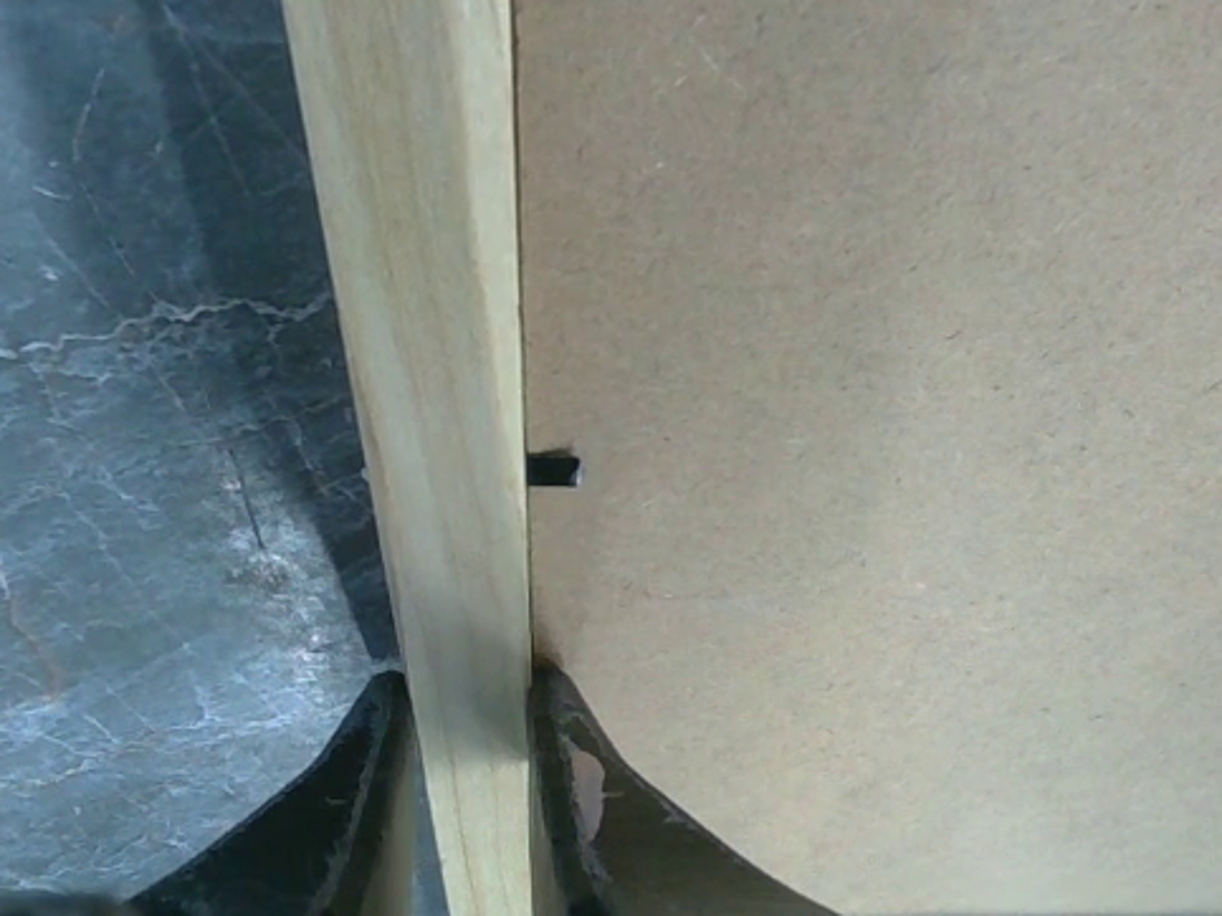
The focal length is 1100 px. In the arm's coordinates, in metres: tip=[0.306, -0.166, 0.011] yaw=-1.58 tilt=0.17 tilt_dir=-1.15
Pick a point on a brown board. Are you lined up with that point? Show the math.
Brown board: pixel (1030, 236)
Spot straight below the gripper: (471, 692)
Gap right in the picture ≈ 0.058 m
Gap up in the picture ≈ 0.064 m
Picture right, in the arm's axes = (cos(yaw), sin(yaw)) = (cos(-1.58), sin(-1.58)) = (-0.009, -1.000)
Picture up, in the arm's axes = (-sin(yaw), cos(yaw)) = (1.000, -0.009)
Move = gap right × picture right + gap up × picture up = 0.058 × (-0.009, -1.000) + 0.064 × (1.000, -0.009) = (0.063, -0.059) m
New position = tip + move = (0.306, -0.166) + (0.063, -0.059) = (0.369, -0.225) m
Distance to move = √(0.063² + (-0.059)²) = 0.086 m
Lined up (within 0.02 m)? 0.086 ≥ 0.02, so no
